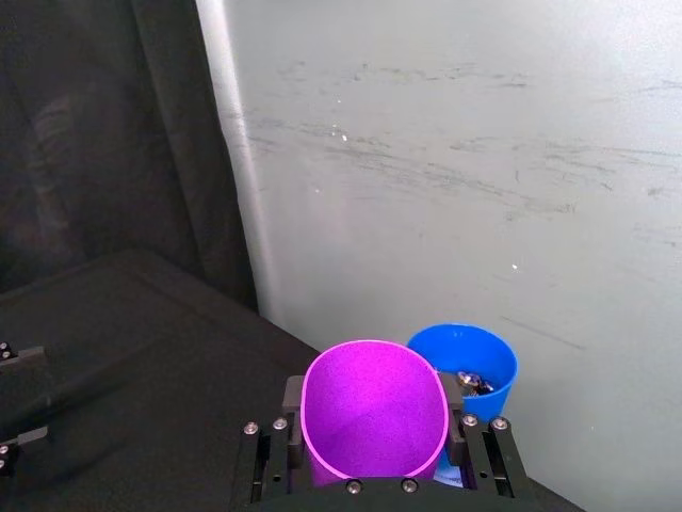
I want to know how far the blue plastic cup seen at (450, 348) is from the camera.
about 27.3 centimetres
